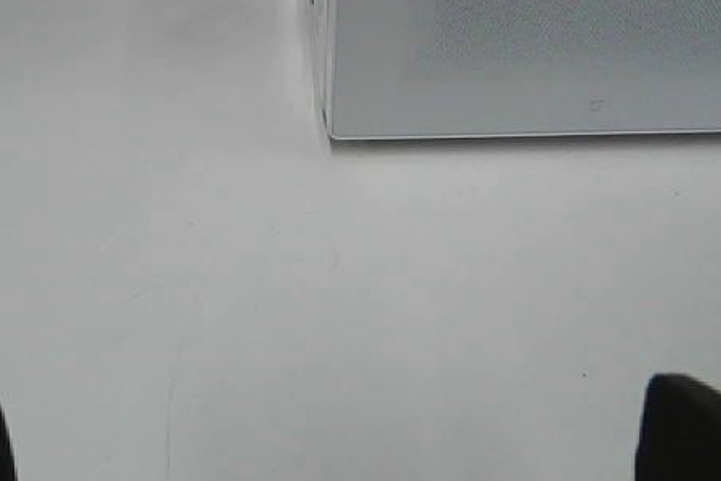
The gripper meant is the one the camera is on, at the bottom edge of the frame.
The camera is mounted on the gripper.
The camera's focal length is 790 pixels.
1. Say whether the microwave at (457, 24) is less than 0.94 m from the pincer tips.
yes
